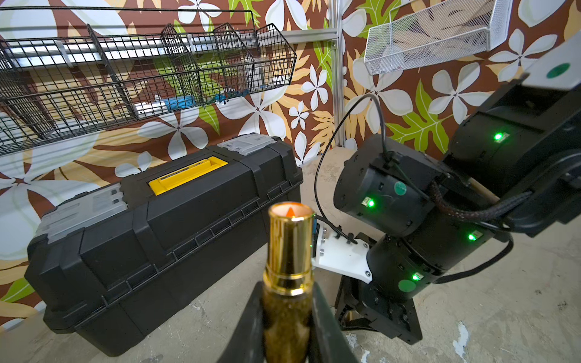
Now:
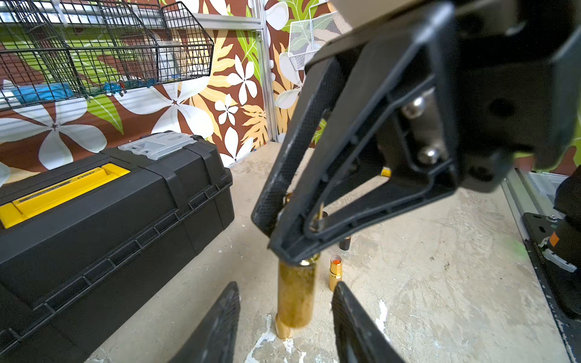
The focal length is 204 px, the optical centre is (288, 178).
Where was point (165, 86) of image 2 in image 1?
[252, 96]
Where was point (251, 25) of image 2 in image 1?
[328, 35]
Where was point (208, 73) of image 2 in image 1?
[288, 83]
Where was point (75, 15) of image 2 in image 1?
[199, 45]
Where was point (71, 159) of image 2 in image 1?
[185, 152]
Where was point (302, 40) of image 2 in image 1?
[379, 45]
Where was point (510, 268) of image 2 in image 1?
out of view
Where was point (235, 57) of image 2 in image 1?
[310, 67]
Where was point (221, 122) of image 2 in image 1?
[292, 127]
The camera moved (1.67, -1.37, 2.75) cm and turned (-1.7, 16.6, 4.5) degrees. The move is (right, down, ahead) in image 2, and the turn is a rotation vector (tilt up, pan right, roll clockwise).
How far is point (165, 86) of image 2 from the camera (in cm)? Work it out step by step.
Match in image 1: (252, 96)
Lens distortion: small, but non-square pixels can throw off triangulation
Depth by eye: about 51.4 cm
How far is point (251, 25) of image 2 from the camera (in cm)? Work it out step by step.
Match in image 1: (328, 35)
Lens distortion: small, but non-square pixels can throw off triangulation
Depth by eye: about 67.4 cm
